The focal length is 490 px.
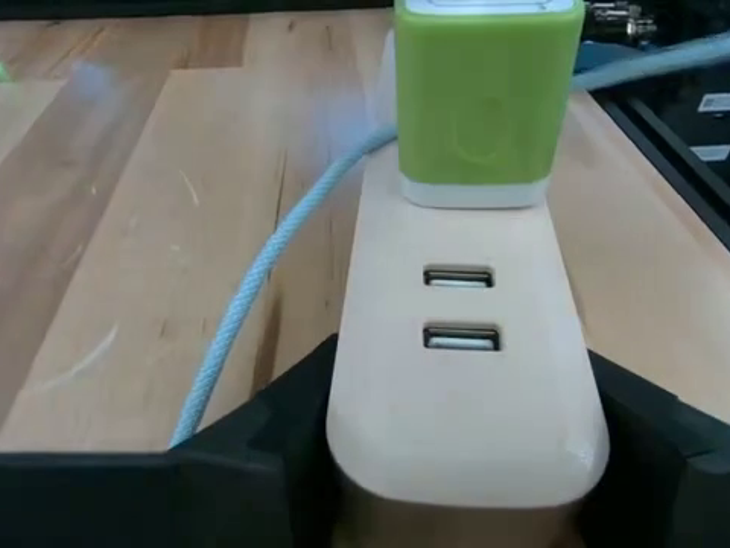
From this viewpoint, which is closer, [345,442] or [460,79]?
[345,442]

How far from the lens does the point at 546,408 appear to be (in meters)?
0.074

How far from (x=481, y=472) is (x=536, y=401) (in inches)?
0.57

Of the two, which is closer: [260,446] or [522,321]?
[260,446]

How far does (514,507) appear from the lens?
0.067 meters

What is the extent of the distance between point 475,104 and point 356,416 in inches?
2.55

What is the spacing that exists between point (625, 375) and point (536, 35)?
0.064 meters

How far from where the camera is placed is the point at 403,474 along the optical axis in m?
0.069

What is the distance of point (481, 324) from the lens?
88 mm

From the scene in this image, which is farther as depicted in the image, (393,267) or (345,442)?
(393,267)

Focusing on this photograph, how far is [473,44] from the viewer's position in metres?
0.092

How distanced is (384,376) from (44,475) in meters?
0.052

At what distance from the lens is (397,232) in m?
0.107

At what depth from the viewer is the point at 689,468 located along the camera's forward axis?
5.7 cm

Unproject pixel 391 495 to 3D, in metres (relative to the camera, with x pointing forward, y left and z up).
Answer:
(0.068, -0.004, -0.031)

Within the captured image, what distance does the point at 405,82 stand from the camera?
0.321 feet

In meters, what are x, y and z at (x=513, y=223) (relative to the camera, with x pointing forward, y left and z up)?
(0.108, -0.033, 0.011)
